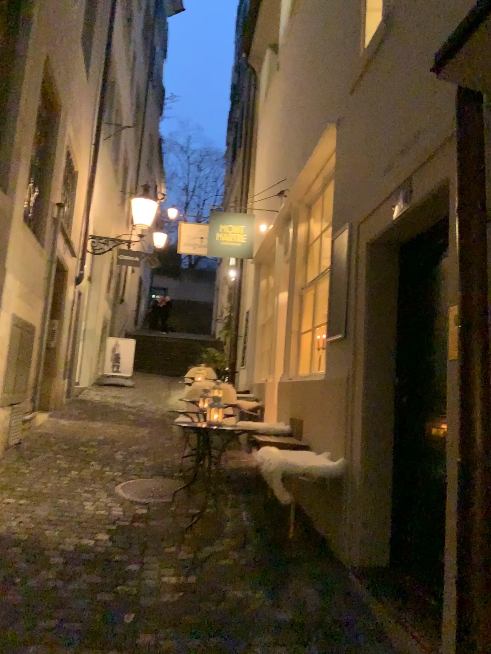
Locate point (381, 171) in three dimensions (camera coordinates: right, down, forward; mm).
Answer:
(764, -833, 3035)

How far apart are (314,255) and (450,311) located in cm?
233

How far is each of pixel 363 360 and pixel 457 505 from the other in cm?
143

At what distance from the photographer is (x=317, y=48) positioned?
15.2 feet

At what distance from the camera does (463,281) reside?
1.90m

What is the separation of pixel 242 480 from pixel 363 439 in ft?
6.05

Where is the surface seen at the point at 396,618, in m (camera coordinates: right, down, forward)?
(0.70, 1.37, 2.49)

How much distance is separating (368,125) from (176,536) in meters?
2.93

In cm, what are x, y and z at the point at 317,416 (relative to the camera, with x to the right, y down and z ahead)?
(52, 69, 385)

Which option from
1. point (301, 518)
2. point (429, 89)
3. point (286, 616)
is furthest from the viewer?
point (301, 518)

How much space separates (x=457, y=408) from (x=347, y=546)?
1.59 m

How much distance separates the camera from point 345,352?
3.42m

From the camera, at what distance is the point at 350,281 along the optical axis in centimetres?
338

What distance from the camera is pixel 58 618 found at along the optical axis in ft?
8.13

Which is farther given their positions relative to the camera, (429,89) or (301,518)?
(301,518)

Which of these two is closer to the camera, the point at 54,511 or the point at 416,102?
the point at 416,102

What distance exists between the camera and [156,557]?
3.28 m

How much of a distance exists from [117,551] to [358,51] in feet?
11.7

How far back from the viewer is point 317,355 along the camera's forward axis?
399 cm

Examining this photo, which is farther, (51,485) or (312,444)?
(51,485)

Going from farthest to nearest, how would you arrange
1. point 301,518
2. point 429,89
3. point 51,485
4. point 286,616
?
point 51,485, point 301,518, point 286,616, point 429,89

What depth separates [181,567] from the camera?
316 centimetres

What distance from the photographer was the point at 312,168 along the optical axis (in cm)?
456
